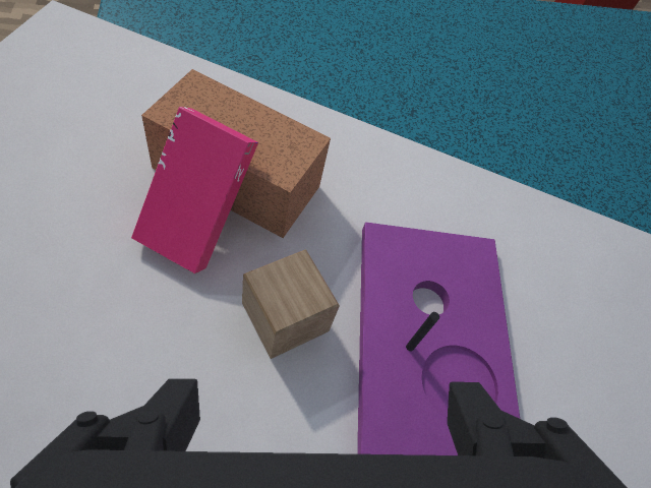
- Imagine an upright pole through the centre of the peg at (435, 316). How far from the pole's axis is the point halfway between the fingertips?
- 0.084 meters
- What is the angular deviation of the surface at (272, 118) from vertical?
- 90°
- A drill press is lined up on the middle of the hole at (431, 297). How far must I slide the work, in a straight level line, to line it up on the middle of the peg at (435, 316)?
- 0.033 meters
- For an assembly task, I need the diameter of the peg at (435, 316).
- 0.004 meters
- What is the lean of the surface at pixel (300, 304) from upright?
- 90°
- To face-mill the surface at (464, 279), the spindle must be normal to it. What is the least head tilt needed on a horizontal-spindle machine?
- 90°
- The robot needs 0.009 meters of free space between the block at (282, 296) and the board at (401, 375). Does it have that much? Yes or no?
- Yes
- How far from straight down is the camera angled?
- 33°
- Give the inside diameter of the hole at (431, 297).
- 0.021 meters
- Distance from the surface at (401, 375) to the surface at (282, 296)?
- 0.074 meters
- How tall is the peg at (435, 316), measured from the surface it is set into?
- 0.040 meters
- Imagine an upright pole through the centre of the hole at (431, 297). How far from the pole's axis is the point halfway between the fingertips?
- 0.116 meters
